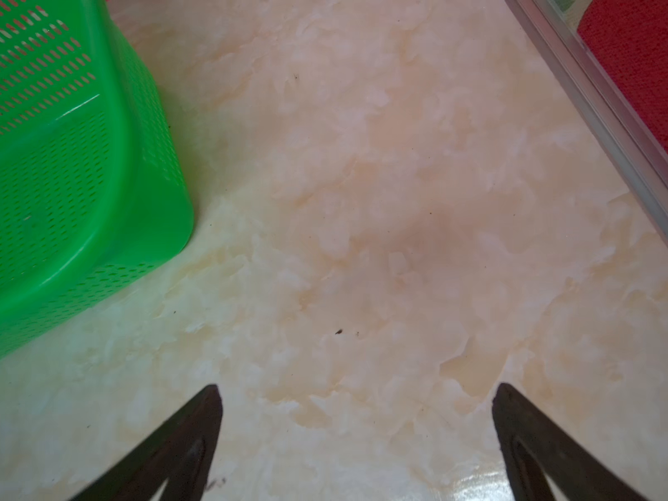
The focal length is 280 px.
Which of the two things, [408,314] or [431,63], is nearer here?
[408,314]

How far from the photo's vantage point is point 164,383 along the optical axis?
227 millimetres

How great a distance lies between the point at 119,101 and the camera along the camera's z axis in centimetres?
16.8

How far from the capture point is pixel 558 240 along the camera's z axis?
0.180m

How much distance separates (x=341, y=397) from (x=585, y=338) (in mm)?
159

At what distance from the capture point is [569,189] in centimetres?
18.5

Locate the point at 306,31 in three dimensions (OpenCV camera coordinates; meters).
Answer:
(-0.026, -0.195, 0.266)

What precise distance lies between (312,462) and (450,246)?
6.52 inches

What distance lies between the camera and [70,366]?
251mm

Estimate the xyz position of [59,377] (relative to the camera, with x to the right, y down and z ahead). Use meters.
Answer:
(-0.227, 0.098, 0.251)

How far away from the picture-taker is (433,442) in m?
0.174

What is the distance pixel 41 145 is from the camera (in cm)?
30.5

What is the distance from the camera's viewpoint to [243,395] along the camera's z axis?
0.210 meters

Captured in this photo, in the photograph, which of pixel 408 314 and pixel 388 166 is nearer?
pixel 408 314

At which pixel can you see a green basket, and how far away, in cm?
(82, 259), 15.2 cm

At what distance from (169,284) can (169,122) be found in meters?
0.147

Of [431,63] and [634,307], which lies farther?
[431,63]

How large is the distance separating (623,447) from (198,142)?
1.208 feet
